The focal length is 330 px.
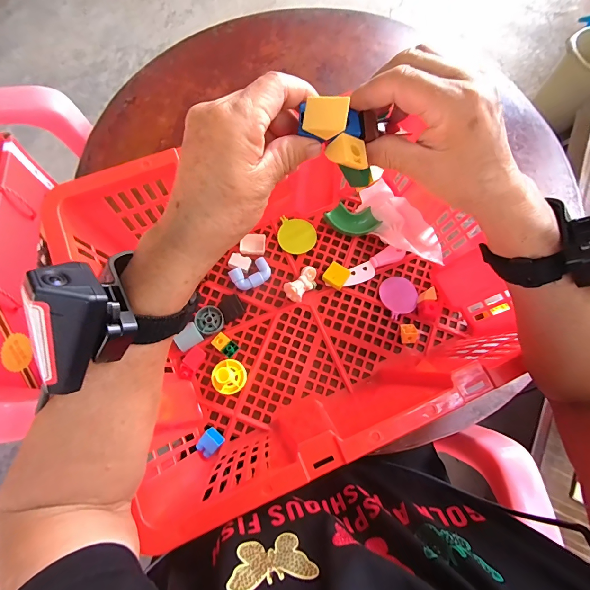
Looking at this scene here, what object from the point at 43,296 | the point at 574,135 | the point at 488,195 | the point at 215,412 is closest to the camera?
the point at 43,296

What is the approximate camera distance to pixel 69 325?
0.162m

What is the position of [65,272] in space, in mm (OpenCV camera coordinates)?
(-115, -11, 164)

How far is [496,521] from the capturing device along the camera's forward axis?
257mm

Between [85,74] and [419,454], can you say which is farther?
[85,74]

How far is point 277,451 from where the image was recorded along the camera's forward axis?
12.79 inches

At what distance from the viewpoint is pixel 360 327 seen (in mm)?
459

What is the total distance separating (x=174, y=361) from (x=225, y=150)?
331 mm

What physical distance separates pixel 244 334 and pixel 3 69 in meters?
1.523

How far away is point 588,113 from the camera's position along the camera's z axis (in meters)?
0.868

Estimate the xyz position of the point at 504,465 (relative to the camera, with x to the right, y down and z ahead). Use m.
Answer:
(0.252, 0.205, 0.394)

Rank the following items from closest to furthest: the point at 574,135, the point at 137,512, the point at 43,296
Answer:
the point at 43,296 < the point at 137,512 < the point at 574,135

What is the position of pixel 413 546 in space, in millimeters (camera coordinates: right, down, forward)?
(81, 172, 224)

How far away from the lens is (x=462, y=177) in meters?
0.208

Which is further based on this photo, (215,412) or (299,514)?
(215,412)

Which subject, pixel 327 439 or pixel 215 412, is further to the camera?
pixel 215 412

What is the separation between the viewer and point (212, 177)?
7.13 inches

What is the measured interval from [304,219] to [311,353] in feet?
0.673

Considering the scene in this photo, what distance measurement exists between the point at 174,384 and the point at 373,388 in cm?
26.3

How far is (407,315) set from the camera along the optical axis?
468mm

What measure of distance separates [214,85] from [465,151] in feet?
1.772

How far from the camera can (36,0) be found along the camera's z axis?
4.071ft

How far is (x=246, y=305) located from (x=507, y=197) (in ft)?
1.107
